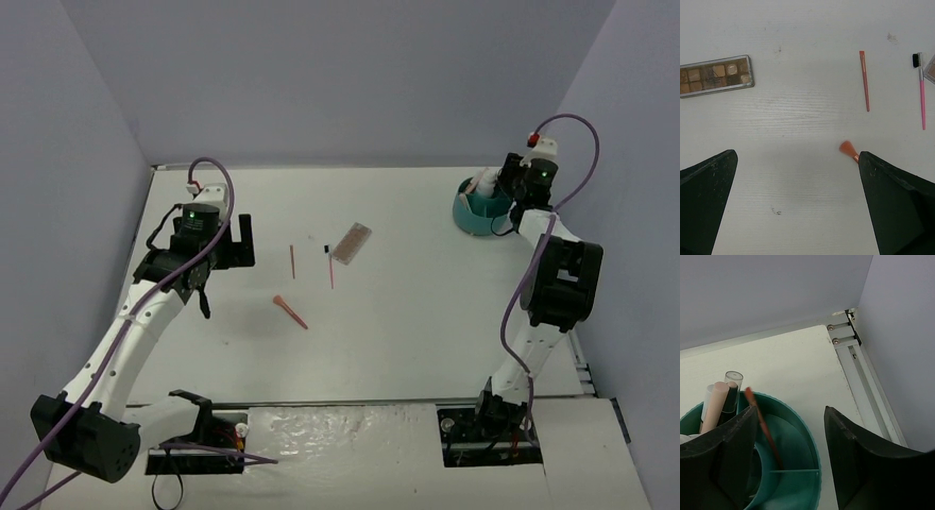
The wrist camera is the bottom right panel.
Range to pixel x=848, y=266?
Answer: 11.9 in
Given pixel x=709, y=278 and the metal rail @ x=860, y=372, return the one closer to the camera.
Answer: pixel x=709, y=278
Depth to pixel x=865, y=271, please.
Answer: 12.4 in
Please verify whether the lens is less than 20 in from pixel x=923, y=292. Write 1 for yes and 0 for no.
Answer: 1
